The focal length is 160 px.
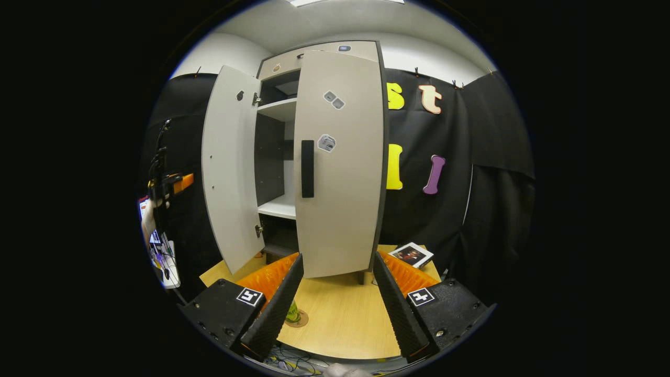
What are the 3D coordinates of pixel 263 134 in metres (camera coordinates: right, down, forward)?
(-0.300, -0.311, 0.548)

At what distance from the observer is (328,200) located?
1.375 feet

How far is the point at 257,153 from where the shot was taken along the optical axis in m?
0.545

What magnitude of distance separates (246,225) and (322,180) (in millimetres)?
365

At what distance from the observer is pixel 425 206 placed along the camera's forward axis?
0.897m

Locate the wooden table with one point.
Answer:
[340,319]

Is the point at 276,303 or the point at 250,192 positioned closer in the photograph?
the point at 276,303

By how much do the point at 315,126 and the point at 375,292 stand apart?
2.172ft

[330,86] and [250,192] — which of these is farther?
[250,192]

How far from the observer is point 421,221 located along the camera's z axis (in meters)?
0.929

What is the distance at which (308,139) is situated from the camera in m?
0.361

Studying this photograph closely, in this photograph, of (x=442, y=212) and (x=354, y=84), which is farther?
(x=442, y=212)

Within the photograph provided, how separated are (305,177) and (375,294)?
53.2 centimetres

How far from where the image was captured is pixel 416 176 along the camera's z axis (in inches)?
33.82

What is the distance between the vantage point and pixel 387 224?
974 millimetres

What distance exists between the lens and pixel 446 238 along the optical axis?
2.986 ft

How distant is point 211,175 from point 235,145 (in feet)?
0.497

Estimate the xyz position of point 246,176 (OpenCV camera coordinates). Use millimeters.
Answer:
(-325, -101, 508)
